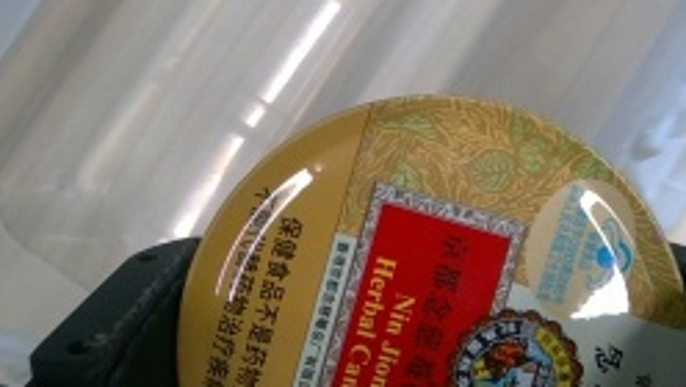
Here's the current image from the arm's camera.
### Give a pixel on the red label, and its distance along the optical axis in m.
[432, 333], 0.076 m

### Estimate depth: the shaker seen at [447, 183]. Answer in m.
Not in view

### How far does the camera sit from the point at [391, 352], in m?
0.077

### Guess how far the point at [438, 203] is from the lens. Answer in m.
0.077

